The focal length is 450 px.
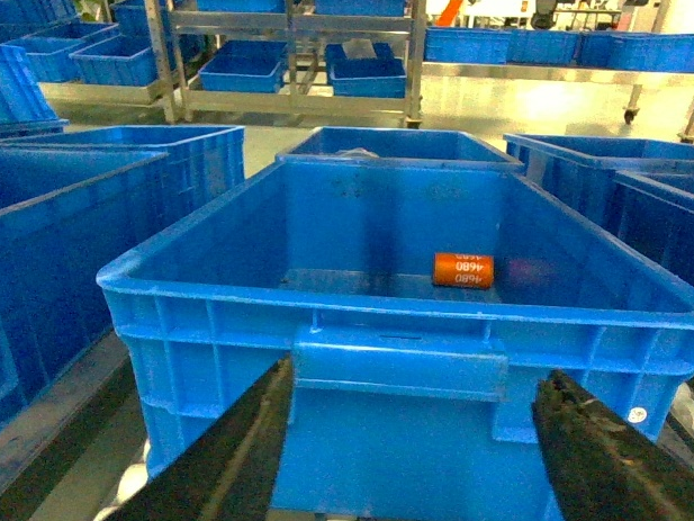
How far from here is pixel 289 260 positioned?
2.145 feet

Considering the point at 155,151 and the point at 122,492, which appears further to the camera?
the point at 155,151

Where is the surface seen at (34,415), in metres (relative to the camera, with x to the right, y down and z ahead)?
(-0.236, 0.118, 0.345)

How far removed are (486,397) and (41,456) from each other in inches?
11.98

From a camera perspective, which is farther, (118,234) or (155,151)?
(155,151)

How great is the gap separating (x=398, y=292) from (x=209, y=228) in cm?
31.9

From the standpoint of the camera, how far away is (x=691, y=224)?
18.42 inches

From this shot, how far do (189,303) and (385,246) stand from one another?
437 millimetres

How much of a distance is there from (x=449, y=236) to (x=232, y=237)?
0.326 metres

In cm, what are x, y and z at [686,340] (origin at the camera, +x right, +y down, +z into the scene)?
(16.4, 3.9, 21.2)

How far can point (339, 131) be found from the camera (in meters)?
1.048

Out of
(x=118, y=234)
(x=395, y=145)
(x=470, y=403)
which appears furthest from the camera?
(x=395, y=145)

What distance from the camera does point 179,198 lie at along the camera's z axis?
74.0cm

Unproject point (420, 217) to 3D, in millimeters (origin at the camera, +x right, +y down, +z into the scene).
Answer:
(101, -59, 623)

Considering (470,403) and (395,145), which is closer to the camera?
(470,403)

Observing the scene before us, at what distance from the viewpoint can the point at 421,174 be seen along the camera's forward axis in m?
0.604

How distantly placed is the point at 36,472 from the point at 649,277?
41.9cm

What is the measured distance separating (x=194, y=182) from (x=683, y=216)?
71.2 centimetres

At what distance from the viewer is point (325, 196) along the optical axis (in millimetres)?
622

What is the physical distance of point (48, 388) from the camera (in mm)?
399

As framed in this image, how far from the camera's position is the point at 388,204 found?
0.619 m

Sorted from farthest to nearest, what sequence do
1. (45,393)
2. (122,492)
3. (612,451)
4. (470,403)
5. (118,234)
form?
(118,234) > (45,393) > (122,492) > (470,403) > (612,451)

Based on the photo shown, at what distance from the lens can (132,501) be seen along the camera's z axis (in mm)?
67
